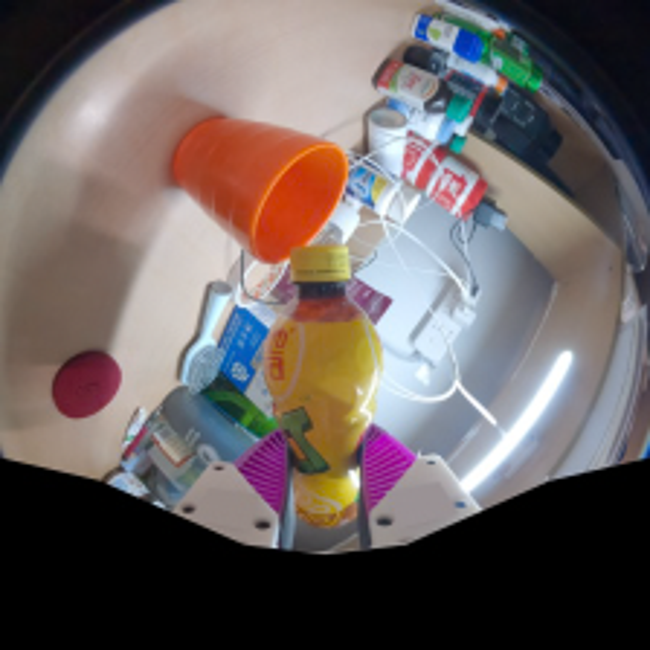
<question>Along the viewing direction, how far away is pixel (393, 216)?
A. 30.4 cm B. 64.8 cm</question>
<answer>A</answer>
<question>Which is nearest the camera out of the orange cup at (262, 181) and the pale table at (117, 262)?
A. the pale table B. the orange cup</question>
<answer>B</answer>
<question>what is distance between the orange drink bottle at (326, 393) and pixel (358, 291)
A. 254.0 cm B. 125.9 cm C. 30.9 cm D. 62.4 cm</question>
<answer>C</answer>
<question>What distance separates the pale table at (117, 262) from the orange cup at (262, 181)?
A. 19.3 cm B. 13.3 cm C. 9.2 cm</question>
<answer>B</answer>
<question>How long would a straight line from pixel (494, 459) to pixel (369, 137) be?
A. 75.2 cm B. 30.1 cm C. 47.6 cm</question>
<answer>C</answer>
